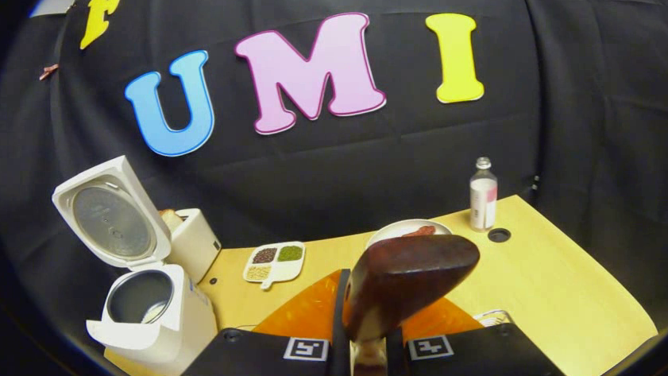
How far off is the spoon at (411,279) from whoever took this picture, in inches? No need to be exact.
2in
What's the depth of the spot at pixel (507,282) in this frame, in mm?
366mm
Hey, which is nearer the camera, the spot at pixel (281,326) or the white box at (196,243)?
the spot at pixel (281,326)
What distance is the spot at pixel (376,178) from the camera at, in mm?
728mm
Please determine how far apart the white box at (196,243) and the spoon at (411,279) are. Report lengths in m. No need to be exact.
0.70m
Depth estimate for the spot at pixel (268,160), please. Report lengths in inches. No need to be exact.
27in
